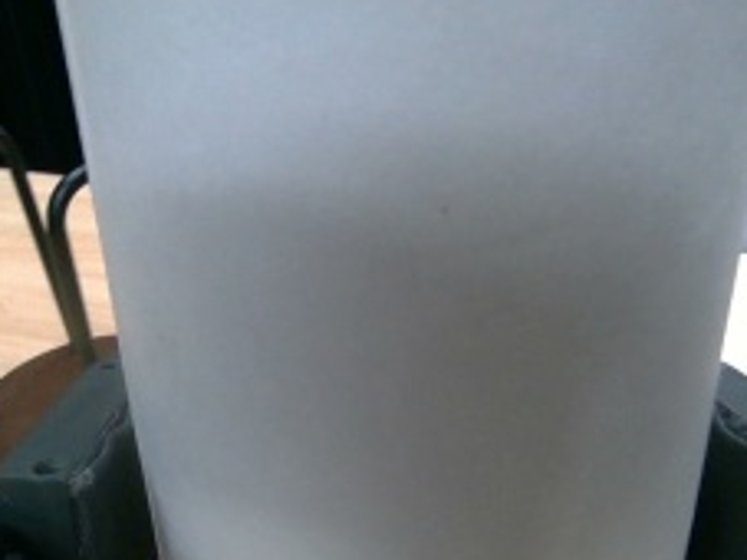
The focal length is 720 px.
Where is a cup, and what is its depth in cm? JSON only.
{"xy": [422, 337], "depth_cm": 5.1}
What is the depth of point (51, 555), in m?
0.070
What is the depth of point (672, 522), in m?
0.069
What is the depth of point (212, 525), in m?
0.066
